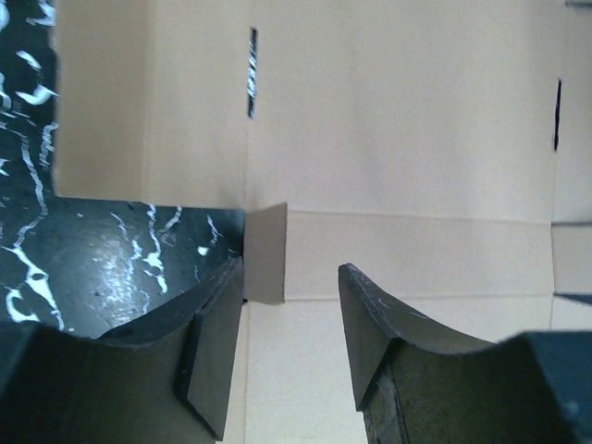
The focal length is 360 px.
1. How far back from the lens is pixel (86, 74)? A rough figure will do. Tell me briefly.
Pixel (86, 74) sits 22 centimeters from the camera.
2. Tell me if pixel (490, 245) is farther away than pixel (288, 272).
Yes.
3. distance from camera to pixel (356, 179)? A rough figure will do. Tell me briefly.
In this image, the depth of pixel (356, 179) is roughly 26 centimeters.
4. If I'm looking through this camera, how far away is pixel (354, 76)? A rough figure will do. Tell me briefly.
The camera is separated from pixel (354, 76) by 26 centimeters.
